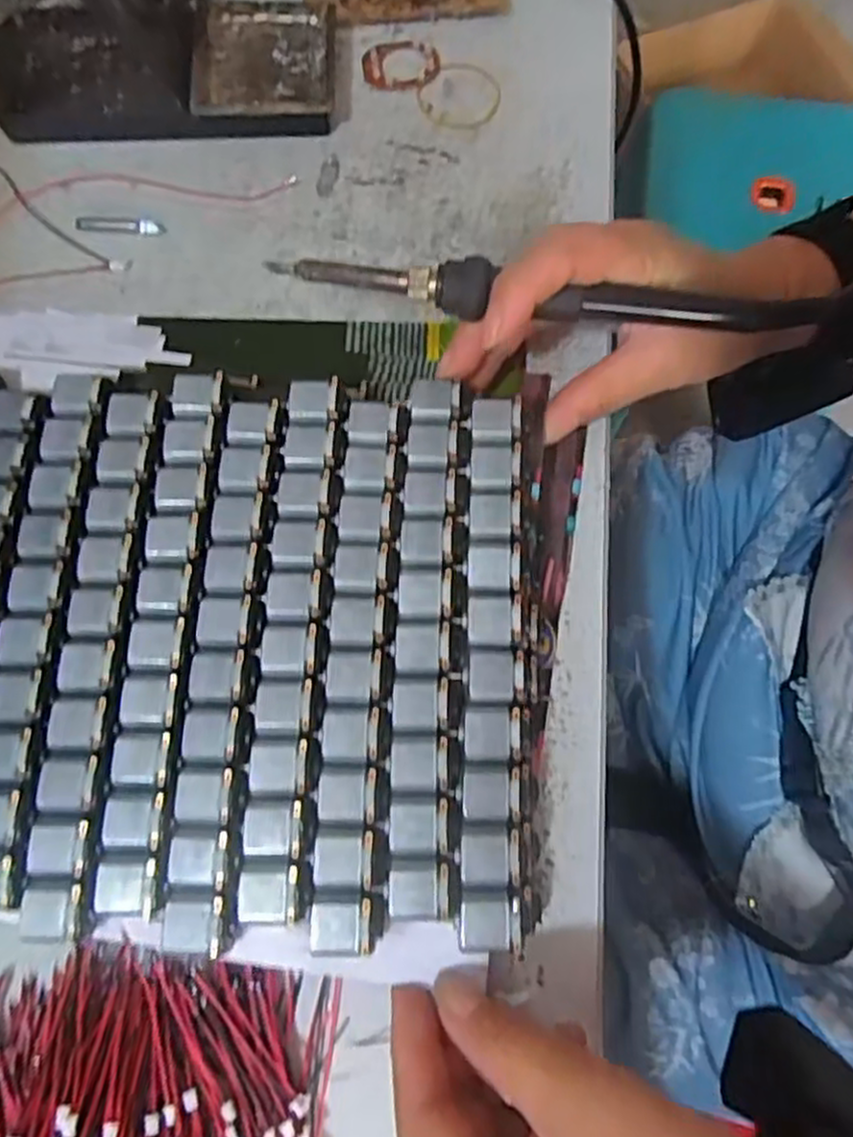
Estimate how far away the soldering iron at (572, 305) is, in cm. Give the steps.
Opposite edges: (277, 273), (846, 302)
Actual span across the view ≈ 21.3 cm
Apparent span = √((846 − 277)² + (302 − 273)²) = 570 px
Focal length ≈ 740 px
Depth = focal length × actual span ÷ apparent span = 740 × 21.3 ÷ 570 = 27.7 cm
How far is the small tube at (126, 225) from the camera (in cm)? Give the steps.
Opposite edges: (75, 222), (165, 229)
Actual span across the view ≈ 4.3 cm
Apparent span = √((165 − 75)² + (229 − 222)²) = 90 px
Depth = focal length × actual span ÷ apparent span = 740 × 4.3 ÷ 90 = 35.4 cm
